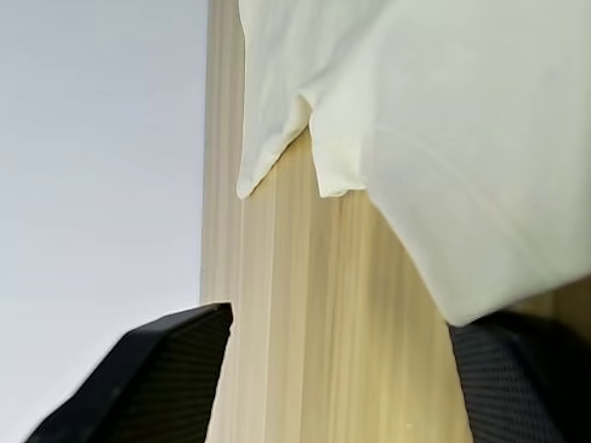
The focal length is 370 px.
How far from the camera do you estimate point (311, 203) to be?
0.649ft

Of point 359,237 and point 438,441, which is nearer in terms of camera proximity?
point 438,441

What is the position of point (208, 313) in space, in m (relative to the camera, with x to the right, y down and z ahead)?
(-0.021, 0.022, 0.088)

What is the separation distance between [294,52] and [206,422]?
0.20 metres

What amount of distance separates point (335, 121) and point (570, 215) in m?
0.10

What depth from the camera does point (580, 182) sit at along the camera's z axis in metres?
0.07

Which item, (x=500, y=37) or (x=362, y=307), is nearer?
(x=500, y=37)

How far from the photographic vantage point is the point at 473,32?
96 mm

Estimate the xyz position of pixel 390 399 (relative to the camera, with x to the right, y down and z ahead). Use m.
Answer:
(0.034, 0.064, 0.122)

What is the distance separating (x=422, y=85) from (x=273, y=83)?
0.16 m

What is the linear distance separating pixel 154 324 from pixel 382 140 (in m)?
0.09

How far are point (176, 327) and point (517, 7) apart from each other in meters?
0.10

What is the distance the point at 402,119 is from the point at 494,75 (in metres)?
0.03

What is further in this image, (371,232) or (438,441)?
(371,232)

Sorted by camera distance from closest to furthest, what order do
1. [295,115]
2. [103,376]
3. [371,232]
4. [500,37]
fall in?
[103,376] < [500,37] < [371,232] < [295,115]

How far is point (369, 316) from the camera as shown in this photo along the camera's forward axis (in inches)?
5.45

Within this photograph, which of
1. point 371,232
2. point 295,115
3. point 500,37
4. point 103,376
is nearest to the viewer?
point 103,376

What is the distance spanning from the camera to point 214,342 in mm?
90

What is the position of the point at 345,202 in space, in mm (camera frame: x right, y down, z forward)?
(22, -8, 163)

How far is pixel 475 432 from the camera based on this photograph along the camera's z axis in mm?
70

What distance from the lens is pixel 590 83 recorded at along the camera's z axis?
71 millimetres

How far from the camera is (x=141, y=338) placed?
69 millimetres

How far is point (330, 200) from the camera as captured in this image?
0.18 meters
